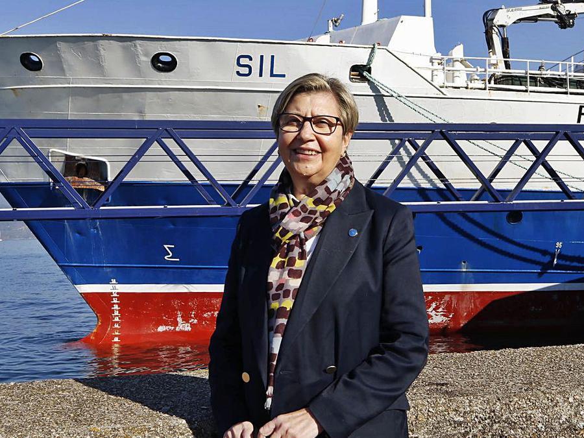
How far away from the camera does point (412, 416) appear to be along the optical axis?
265cm

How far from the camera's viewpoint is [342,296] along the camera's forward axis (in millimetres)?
2070

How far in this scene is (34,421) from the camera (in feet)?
8.67

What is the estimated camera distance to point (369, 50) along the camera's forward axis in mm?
10334

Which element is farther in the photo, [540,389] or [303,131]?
[540,389]

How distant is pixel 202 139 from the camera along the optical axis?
10281 millimetres

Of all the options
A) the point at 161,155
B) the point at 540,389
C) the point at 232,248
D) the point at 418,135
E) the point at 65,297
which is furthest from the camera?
the point at 65,297

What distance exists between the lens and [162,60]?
9.99 m

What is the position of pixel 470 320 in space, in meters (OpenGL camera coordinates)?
(2.59, -1.48, -11.19)

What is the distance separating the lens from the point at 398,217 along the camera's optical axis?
2.14 meters

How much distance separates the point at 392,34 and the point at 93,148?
4.87m

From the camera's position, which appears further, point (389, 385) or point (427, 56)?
point (427, 56)

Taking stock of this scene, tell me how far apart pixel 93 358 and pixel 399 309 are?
9.48 metres

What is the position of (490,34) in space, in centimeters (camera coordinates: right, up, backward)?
(364, 338, -1414)

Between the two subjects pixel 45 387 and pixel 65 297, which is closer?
pixel 45 387

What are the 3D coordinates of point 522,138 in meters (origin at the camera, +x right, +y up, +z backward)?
(2.64, 0.92, -8.80)

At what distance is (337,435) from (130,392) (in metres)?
1.25

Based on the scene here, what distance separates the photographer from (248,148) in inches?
412

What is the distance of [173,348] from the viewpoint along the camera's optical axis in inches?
415

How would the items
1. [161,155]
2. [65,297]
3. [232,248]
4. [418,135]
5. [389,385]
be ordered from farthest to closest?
[65,297] > [161,155] > [418,135] > [232,248] > [389,385]

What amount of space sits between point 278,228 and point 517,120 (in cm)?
942

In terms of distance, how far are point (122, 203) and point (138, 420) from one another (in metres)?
8.24

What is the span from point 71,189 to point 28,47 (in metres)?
3.26
